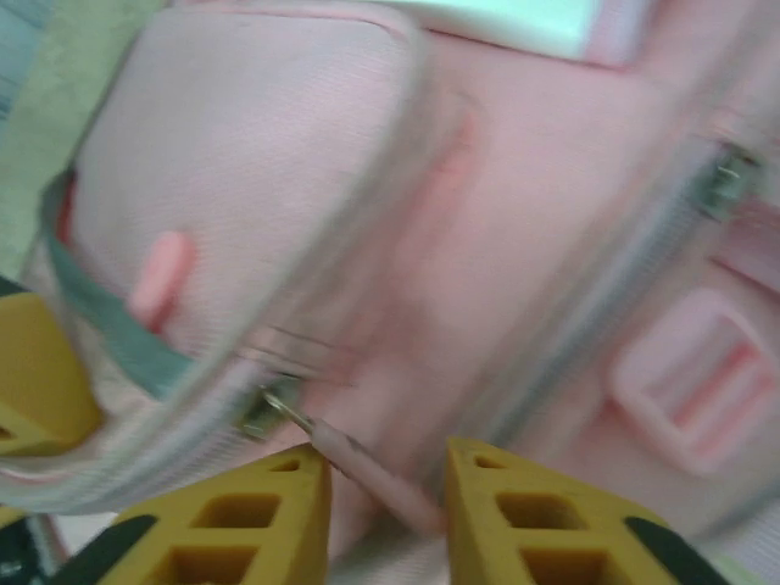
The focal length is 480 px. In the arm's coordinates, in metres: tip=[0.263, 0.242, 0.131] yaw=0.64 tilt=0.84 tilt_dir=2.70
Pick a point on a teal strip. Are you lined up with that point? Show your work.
Teal strip: at (139, 352)
Going straight down, the gripper lands at: (390, 462)
Offset right in the picture ~ -0.054 m
Offset up in the picture ~ 0.023 m
Picture right, in the arm's axes = (cos(yaw), sin(yaw)) = (cos(0.64), sin(0.64)) = (0.802, 0.597)
Picture up, in the arm's axes = (-sin(yaw), cos(yaw)) = (-0.597, 0.802)
Move = offset right * picture right + offset up * picture up = -0.054 * (0.802, 0.597) + 0.023 * (-0.597, 0.802) = (-0.057, -0.014) m
Goal = tip + move = (0.263, 0.242) + (-0.057, -0.014) = (0.206, 0.228) m
Length of the move = sqrt((-0.057)**2 + (-0.014)**2) = 0.059 m
Lined up (within 0.02 m)? 0.059 >= 0.02, so no
